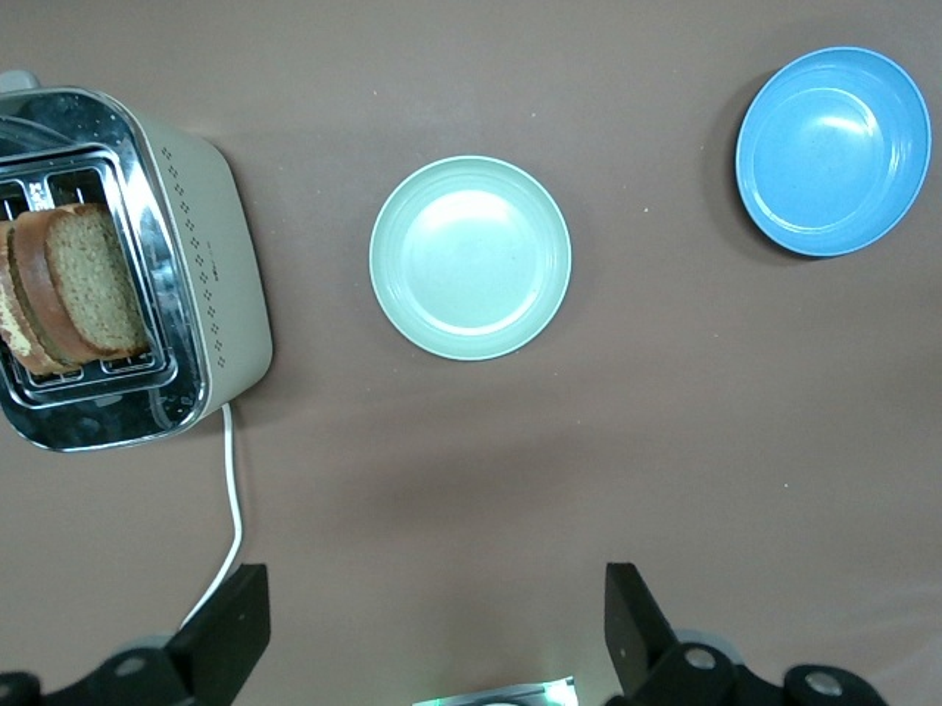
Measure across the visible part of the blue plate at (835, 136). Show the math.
True span: about 19.9 cm
Edge pixels: (833, 47), (833, 255)
Span in pixels = 255 - 47 = 208 px
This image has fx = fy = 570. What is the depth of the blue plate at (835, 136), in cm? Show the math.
Distance from the camera = focal length * true span / span in pixels = 570 * 19.9 / 208 = 54.5 cm
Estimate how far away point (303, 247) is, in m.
0.57
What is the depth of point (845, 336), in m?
0.62
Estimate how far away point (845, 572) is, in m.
0.67
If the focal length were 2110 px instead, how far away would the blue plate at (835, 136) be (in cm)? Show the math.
Distance from the camera = focal length * true span / span in pixels = 2110 * 19.9 / 208 = 201.9 cm
